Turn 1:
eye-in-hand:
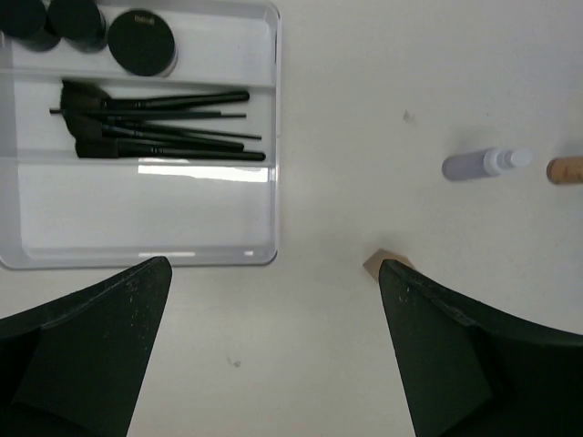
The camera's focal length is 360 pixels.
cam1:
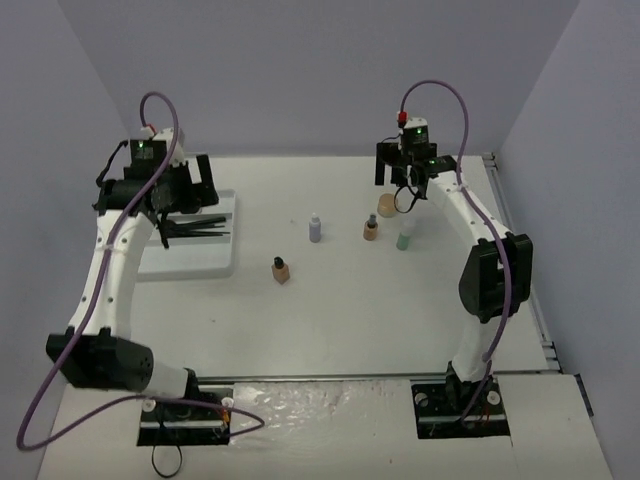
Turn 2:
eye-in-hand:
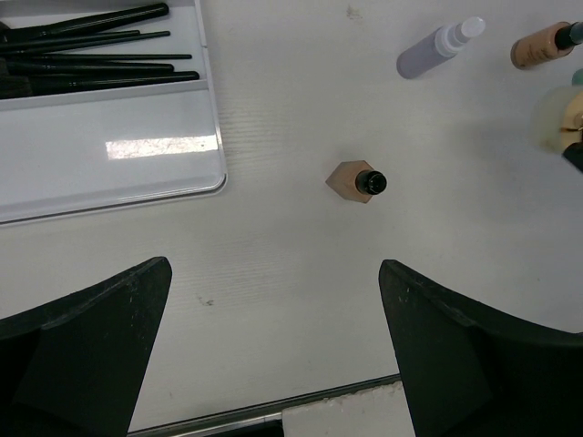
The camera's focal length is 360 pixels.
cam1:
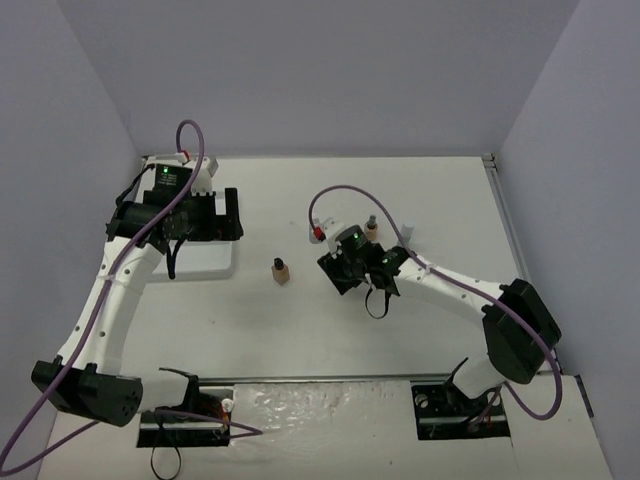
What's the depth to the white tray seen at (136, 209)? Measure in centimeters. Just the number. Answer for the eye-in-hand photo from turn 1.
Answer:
38.0
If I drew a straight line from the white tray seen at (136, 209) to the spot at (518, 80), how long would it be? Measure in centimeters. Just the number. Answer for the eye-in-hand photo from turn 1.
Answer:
48.8
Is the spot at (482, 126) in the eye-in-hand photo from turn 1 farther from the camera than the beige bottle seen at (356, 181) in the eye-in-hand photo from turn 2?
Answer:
Yes.
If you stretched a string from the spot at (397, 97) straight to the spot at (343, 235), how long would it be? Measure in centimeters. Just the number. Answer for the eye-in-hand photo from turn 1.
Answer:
17.6
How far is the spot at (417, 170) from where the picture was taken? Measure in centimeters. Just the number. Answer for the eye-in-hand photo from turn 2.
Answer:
42.4
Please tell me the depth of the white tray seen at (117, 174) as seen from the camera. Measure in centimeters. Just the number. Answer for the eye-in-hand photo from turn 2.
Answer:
35.8
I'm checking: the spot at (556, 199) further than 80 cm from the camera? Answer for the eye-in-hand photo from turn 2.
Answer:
No.
